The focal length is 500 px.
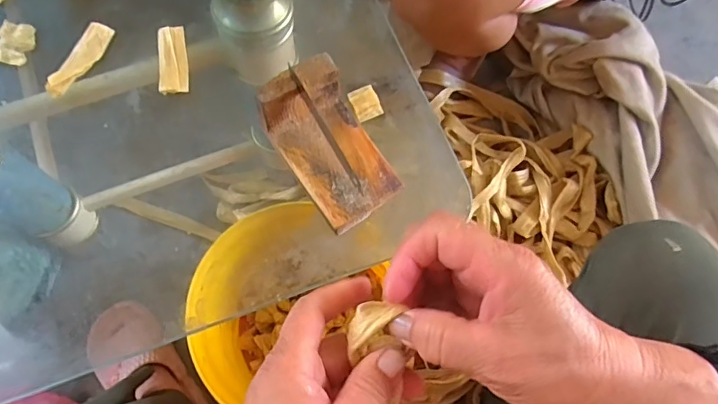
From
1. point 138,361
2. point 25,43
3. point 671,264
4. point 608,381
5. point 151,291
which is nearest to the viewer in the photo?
point 608,381

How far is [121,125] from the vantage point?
387 millimetres

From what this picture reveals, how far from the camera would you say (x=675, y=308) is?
324mm

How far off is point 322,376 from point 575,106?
731mm

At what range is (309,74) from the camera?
347 millimetres

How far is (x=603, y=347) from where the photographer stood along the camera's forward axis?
0.215m

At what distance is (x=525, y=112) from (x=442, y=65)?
17.0cm

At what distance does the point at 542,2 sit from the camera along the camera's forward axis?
23.62 inches

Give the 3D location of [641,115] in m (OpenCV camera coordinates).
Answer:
(0.426, -0.131, 0.749)

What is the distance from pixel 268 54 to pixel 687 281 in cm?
41.8

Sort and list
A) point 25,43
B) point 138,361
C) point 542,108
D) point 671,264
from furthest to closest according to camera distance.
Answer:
1. point 542,108
2. point 138,361
3. point 25,43
4. point 671,264

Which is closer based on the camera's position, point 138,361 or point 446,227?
point 446,227

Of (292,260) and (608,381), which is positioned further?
(292,260)

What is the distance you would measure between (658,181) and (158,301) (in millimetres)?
822

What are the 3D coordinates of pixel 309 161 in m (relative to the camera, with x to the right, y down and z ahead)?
(-0.037, -0.029, 0.363)

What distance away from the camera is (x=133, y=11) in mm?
427

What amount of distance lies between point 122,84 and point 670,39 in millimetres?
1038

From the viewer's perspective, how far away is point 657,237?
35.1 centimetres

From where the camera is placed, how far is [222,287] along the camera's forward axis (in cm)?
59.2

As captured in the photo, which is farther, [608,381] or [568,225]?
[568,225]

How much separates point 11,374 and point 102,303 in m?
0.156

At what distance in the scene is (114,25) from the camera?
42.1 cm

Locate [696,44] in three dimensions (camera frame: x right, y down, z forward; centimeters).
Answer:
(66.7, -31.1, 97.9)
